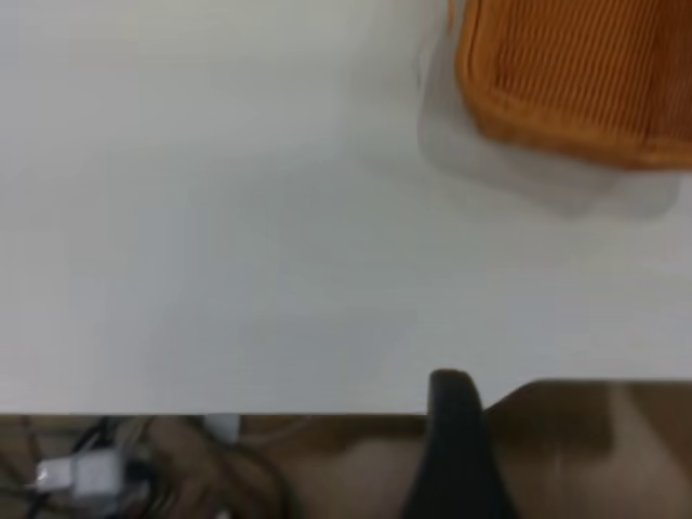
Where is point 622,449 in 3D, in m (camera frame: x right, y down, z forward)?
(0.528, 0.358, 1.315)

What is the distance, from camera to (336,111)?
512 millimetres

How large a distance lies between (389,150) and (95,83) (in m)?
0.229

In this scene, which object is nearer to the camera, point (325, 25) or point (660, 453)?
point (325, 25)

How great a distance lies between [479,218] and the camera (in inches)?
19.38

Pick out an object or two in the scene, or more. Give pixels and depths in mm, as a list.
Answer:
- white plug [92, 474]: 1114 mm
- brown basket [573, 88]: 517 mm

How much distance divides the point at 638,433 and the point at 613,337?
3.216 ft

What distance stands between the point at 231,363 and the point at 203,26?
0.270 metres

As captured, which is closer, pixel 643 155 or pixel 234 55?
pixel 643 155

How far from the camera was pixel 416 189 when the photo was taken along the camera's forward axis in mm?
496

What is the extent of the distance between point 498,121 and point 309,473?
991 mm

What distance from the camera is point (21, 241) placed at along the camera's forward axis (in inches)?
18.43

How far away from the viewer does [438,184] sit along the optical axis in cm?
49.9

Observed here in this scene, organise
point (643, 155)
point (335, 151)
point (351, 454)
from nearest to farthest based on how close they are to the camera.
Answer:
1. point (643, 155)
2. point (335, 151)
3. point (351, 454)

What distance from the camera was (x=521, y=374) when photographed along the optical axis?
0.455m

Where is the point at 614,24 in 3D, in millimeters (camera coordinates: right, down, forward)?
(208, -194, 534)

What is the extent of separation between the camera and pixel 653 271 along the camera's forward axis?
486mm

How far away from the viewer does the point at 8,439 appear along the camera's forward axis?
1.216 meters
